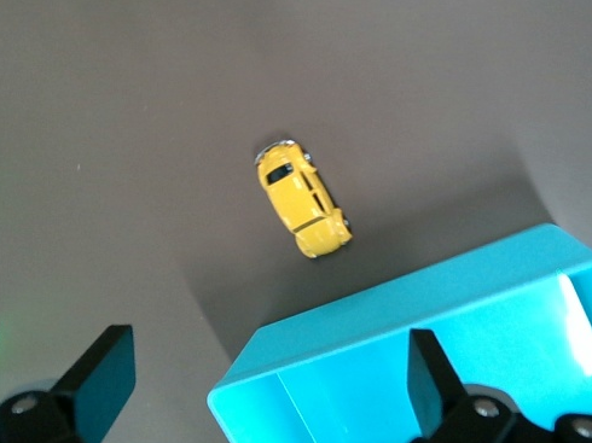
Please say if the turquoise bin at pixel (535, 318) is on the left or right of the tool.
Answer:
right
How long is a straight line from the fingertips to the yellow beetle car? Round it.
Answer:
approximately 9 in
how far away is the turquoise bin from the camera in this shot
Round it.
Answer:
approximately 16 in
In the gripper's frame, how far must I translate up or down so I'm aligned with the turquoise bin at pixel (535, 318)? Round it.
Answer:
4 in down
